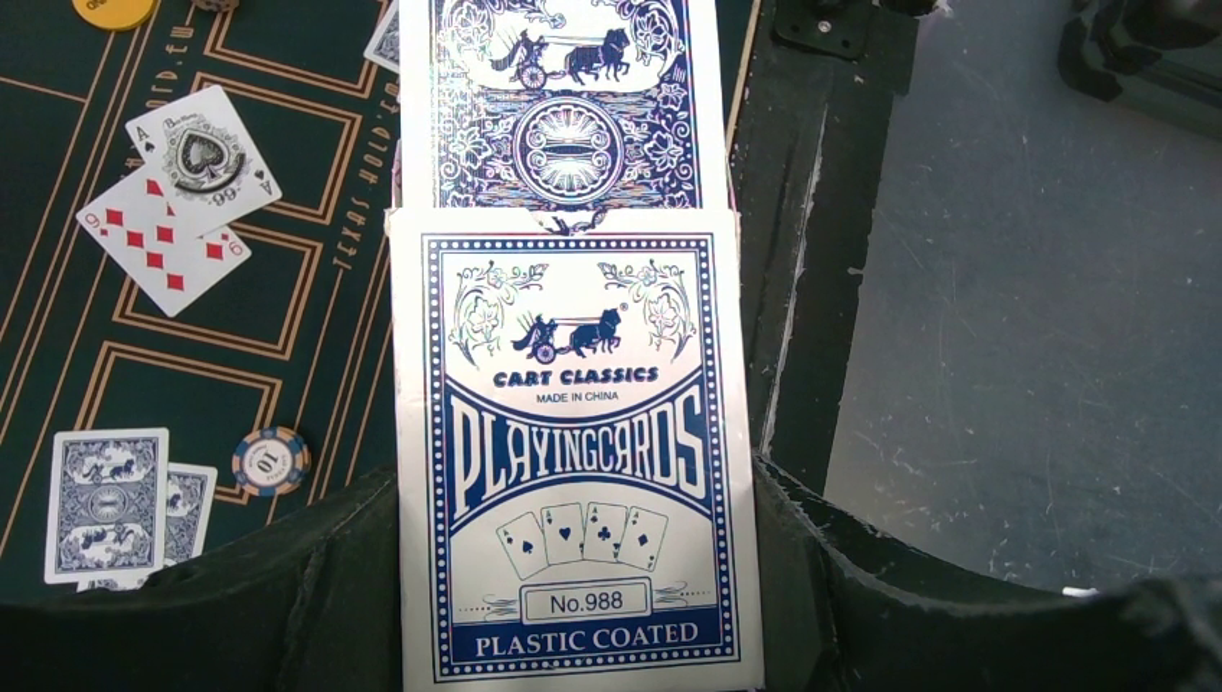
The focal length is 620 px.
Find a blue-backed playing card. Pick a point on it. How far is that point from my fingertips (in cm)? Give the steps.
Where the fingertips would meet: at (587, 453), depth ≈ 14.8 cm
Blue-backed playing card: at (108, 462), depth ≈ 37.0 cm
Forward = object depth - fingertip depth = 37.0 - 14.8 = 22.2 cm
Right of the fingertips ≈ -30.1 cm
Down from the fingertips ≈ 4.3 cm
Straight-line distance = √(forward² + right² + down²) = √(22.2² + (-30.1)² + 4.3²) = 37.6 cm
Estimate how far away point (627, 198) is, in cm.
11.9
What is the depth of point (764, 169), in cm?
44.8
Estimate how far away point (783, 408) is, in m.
0.427
